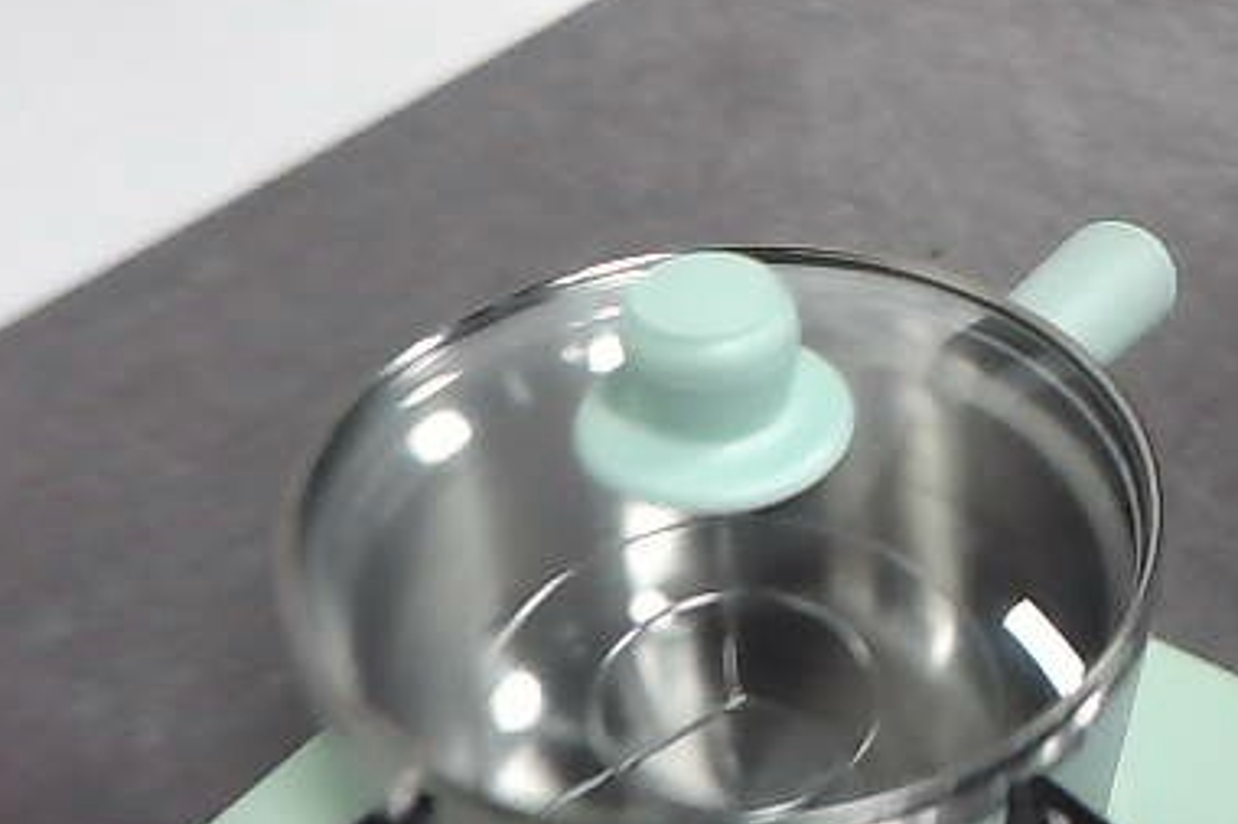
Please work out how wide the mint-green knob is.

42 mm

